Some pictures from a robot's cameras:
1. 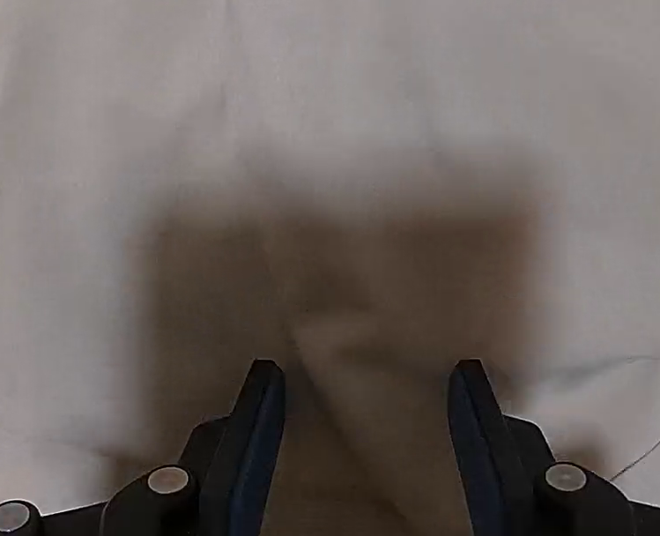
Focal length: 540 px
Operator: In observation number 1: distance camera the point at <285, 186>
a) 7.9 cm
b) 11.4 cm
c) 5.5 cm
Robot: b) 11.4 cm
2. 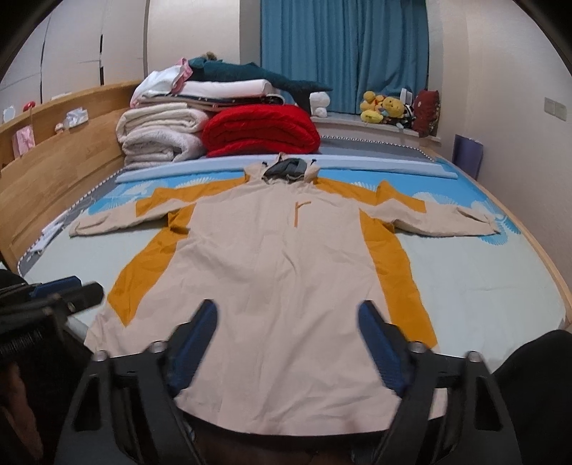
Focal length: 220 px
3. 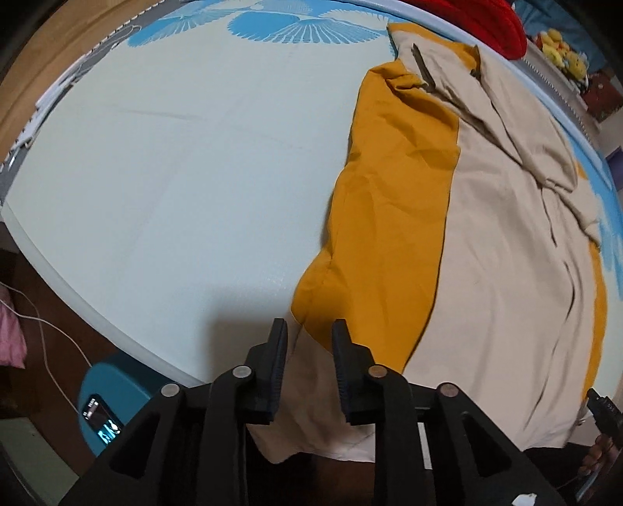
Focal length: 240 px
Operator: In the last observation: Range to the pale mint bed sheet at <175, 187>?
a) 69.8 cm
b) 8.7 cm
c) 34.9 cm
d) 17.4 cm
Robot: d) 17.4 cm
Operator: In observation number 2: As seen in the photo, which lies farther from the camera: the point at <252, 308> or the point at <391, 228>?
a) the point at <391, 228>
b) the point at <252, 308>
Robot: a) the point at <391, 228>
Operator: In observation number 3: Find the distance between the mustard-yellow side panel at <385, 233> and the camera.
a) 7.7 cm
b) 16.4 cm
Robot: b) 16.4 cm
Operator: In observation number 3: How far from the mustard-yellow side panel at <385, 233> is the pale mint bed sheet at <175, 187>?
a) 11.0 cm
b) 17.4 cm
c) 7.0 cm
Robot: b) 17.4 cm
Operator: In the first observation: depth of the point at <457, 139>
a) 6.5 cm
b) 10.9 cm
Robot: b) 10.9 cm
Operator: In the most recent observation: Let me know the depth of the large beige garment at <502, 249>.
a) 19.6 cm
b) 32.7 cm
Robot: a) 19.6 cm
